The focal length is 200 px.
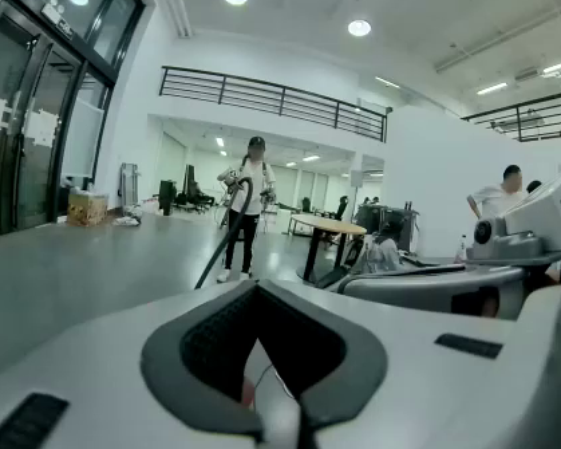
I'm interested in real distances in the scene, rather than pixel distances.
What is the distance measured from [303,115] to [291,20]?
252.4 centimetres

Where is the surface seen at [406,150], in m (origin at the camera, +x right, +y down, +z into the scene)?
(3.356, -1.787, 4.699)

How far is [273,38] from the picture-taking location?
3.999 meters

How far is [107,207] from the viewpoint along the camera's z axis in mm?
2879

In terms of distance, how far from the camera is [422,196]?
14.010 ft

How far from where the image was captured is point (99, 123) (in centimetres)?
254.8

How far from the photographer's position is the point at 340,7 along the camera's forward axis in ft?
9.846

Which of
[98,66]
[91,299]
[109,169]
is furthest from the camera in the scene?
[109,169]

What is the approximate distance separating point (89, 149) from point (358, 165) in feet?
20.383

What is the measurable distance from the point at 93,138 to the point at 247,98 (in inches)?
142.81

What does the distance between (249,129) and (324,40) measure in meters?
3.317

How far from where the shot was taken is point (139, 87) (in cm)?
304.2

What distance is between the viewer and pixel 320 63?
4.603m

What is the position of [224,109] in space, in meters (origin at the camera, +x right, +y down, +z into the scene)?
(-1.339, -2.776, 4.231)

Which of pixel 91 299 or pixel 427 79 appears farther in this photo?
pixel 427 79

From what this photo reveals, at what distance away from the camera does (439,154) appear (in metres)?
3.848

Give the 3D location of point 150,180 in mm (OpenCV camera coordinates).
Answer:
(-3706, -1156, 4961)

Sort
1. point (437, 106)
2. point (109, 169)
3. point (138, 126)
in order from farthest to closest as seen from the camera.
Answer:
point (437, 106), point (138, 126), point (109, 169)

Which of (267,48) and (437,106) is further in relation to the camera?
(437,106)

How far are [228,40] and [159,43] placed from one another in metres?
1.858

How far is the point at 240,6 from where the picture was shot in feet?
9.689

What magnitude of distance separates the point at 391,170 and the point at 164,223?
5885 mm
